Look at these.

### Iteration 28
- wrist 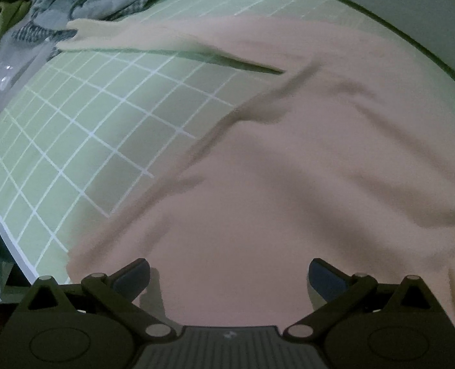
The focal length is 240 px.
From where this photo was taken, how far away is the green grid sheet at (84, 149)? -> About 0.199m
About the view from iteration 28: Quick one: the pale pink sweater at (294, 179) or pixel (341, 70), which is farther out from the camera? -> Pixel (341, 70)

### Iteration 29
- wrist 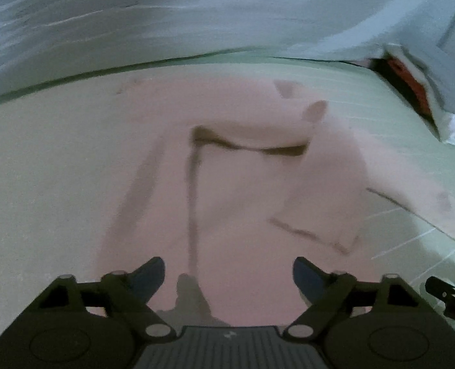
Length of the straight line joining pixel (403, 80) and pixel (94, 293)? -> About 0.775m
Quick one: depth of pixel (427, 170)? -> About 0.325m
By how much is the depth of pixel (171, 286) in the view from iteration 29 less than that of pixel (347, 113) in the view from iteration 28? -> 0.046m
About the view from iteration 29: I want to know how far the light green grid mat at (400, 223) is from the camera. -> About 0.244m
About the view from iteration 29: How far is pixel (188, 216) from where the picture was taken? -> About 0.211m
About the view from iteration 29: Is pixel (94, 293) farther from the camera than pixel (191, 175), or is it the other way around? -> Pixel (191, 175)
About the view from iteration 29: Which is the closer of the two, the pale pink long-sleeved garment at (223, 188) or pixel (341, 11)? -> The pale pink long-sleeved garment at (223, 188)
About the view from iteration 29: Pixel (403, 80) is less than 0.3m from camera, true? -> No
